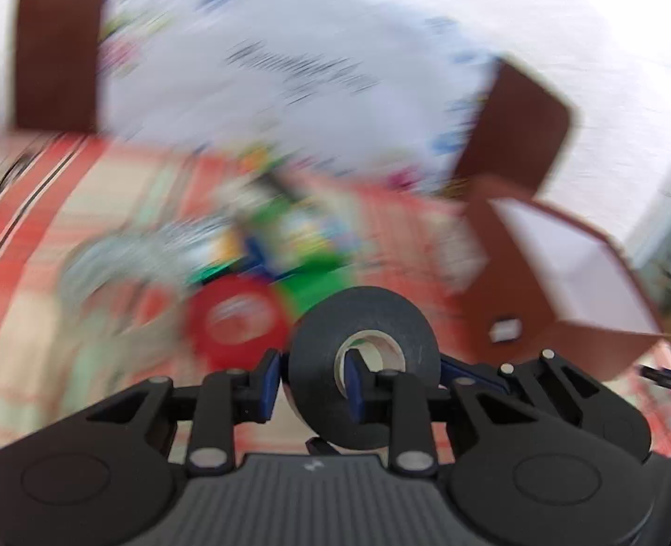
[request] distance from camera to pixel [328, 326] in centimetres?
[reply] ~13.4 cm
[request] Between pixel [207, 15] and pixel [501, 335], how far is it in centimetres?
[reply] ~42.8 cm
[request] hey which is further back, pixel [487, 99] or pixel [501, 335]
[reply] pixel [487, 99]
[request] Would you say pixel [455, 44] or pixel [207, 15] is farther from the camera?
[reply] pixel [455, 44]
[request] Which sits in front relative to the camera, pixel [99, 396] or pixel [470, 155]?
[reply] pixel [99, 396]
